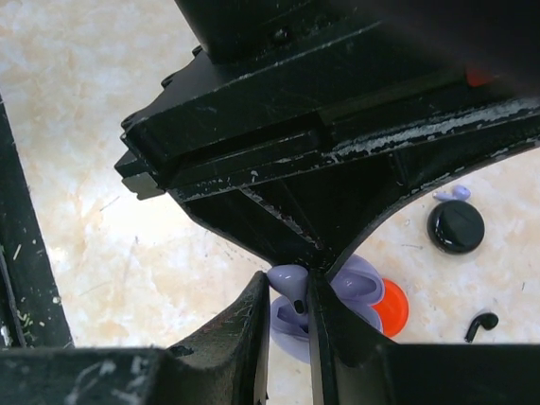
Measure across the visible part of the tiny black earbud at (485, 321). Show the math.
True size ≈ 2.9 cm
Edges: (466, 334), (496, 315)
Size in the image = √((496 − 466)² + (334 − 315)²) = 36 px
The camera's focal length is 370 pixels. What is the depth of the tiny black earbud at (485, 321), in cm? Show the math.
Distance from the camera = focal length × true size ÷ size in the image = 370 × 2.9 ÷ 36 = 29.8 cm
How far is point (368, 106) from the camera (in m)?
0.075
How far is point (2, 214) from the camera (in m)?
0.312
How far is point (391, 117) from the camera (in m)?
0.074
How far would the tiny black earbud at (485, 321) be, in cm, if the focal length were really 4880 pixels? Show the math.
Distance from the camera = focal length × true size ÷ size in the image = 4880 × 2.9 ÷ 36 = 393.1 cm
